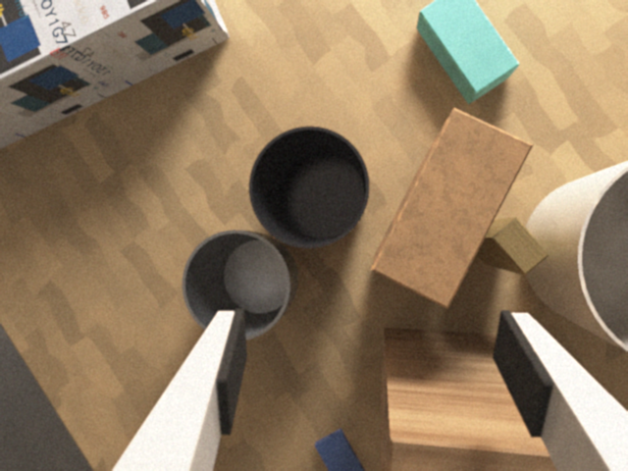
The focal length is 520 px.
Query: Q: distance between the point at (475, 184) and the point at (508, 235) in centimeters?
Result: 4.9
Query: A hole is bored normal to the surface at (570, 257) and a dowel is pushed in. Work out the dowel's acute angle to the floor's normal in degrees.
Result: 88
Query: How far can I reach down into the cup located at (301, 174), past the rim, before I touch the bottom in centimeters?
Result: 6.0
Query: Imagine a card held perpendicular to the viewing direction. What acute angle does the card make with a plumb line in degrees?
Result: 83
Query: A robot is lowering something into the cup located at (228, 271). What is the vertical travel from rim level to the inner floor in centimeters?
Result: 5.3
